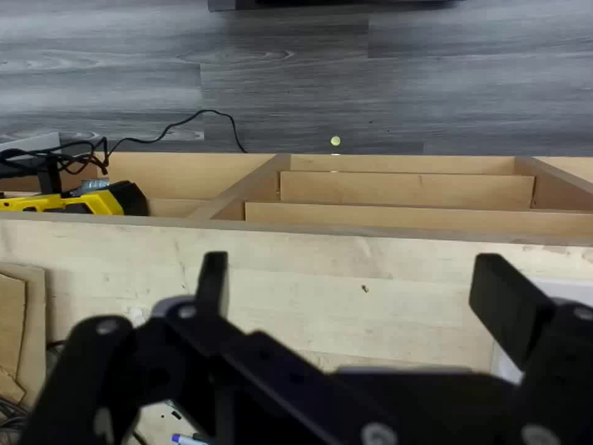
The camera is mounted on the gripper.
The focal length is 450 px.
I wonder if the surface at (210,321) is further away from the camera than the surface at (243,19).
a) No
b) Yes
Answer: a
What is the distance between the surface at (396,426) and the surface at (210,321), measured point to point?
a) 10.9 cm
b) 5.4 cm
Answer: b
How far do you reckon the surface at (243,19) is from the surface at (449,206)?
a) 80.3 cm
b) 159.5 cm
Answer: a
What distance separates the surface at (290,107) from the surface at (201,345)?
a) 281.0 cm
b) 1247.5 cm
c) 592.1 cm
d) 133.4 cm
Answer: d
Find the distance between the surface at (290,107) and the camera.
a) 138.0 cm
b) 69.5 cm
Answer: a
How much distance separates the camera from the surface at (403,230)?
a) 77.8 cm
b) 47.3 cm
Answer: b
What depth would a depth sensor at the camera report for the surface at (201,345)?
a) 5.4 cm
b) 10.1 cm
c) 18.6 cm
Answer: b
From where this photo was taken, how far away is the surface at (449,206)?
a) 194.8 cm
b) 108.3 cm
Answer: b
